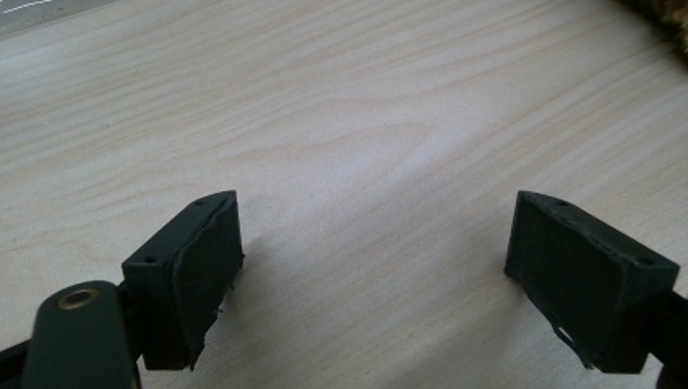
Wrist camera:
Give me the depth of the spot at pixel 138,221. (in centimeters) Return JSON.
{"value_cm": 11.1}
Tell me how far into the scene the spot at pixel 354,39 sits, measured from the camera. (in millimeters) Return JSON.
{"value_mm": 149}
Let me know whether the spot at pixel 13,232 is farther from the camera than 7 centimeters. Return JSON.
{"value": true}
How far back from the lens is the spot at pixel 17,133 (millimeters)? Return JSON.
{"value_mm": 127}
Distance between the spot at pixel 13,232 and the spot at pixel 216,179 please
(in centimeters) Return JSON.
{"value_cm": 6.3}
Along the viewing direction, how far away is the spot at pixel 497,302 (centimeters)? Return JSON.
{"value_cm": 9.9}
